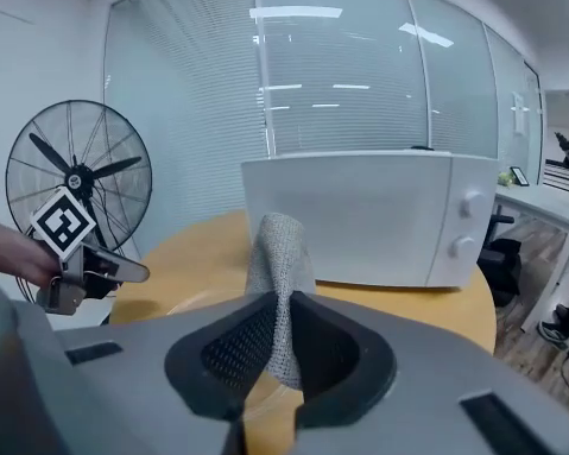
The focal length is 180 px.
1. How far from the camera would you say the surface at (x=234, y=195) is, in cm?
101.4
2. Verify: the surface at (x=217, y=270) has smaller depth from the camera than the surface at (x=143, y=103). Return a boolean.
True
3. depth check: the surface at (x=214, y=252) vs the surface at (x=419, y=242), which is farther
surface at (x=214, y=252)
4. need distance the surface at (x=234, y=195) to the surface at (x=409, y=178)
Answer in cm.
93.0
